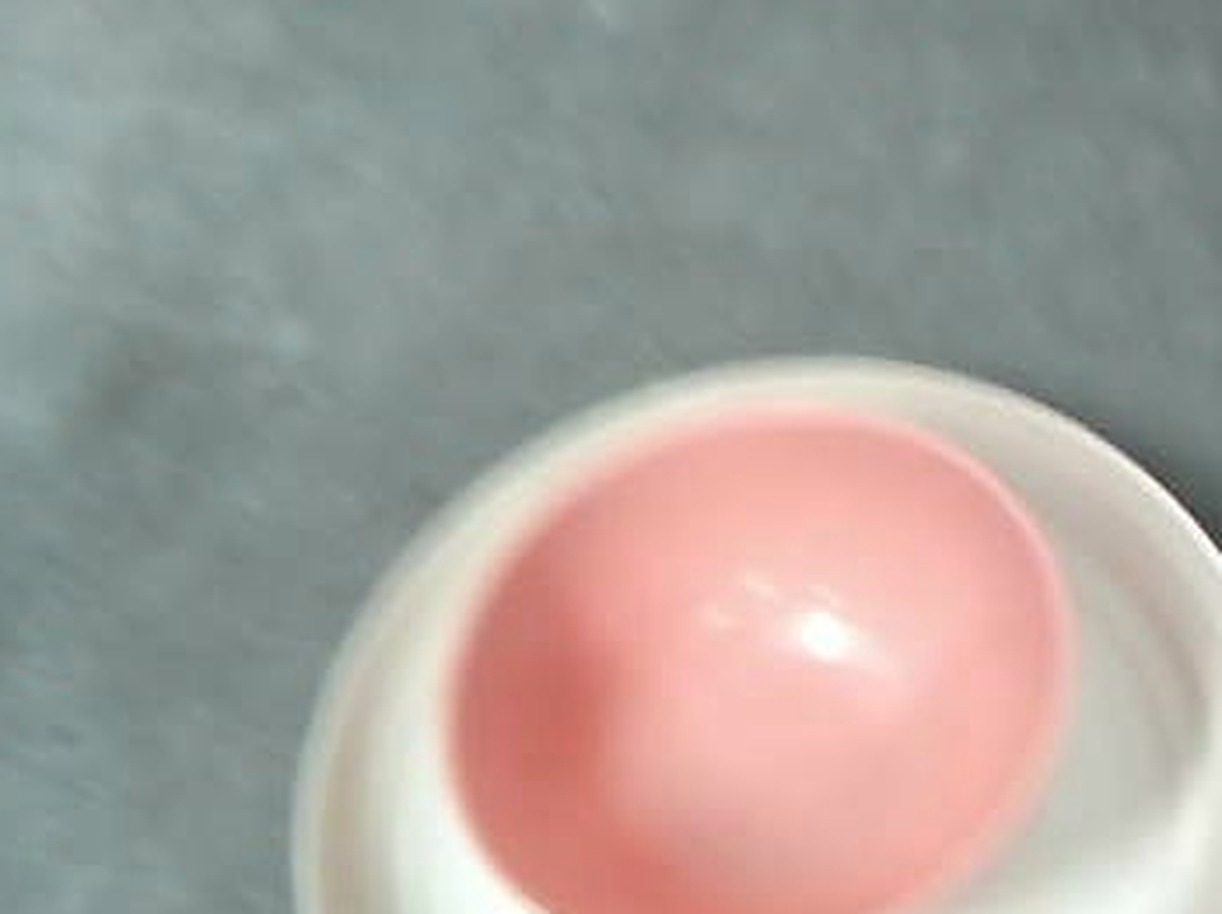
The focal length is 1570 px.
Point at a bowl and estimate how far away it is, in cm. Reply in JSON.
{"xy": [761, 677], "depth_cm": 36.0}
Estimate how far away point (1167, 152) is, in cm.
37.2
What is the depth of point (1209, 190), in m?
0.364
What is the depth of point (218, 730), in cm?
42.6
